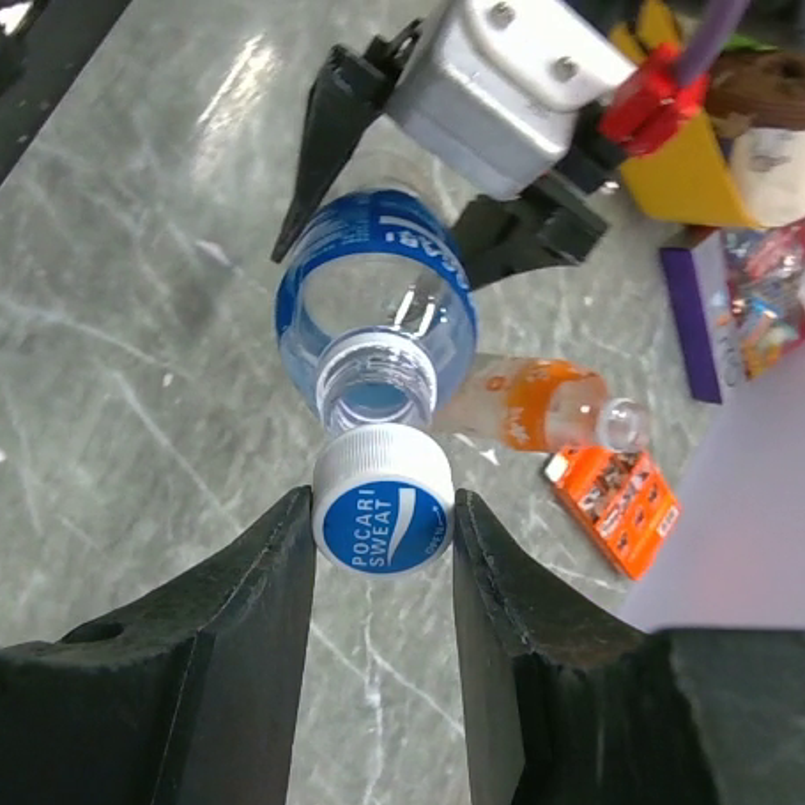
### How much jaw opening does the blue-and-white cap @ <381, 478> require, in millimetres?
Just about 28 millimetres.

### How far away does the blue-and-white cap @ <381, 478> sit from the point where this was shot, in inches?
It's 5.3 inches away.

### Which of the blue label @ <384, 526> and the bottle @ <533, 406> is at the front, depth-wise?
The blue label is closest.

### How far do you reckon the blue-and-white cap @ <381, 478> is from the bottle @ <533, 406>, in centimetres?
The distance is about 27.5 centimetres.

